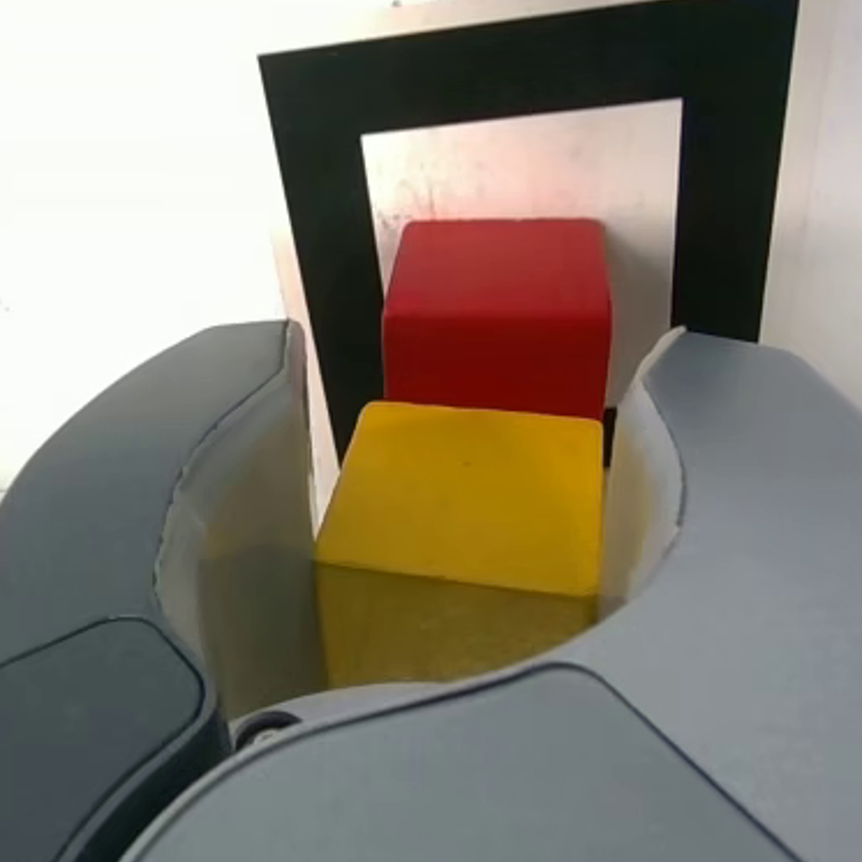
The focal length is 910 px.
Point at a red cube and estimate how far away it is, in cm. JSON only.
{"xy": [495, 310], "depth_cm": 15.9}
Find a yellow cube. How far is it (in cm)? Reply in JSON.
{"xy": [470, 498], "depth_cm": 12.8}
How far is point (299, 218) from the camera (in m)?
0.196
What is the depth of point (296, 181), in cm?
19.2
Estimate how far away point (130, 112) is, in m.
0.189
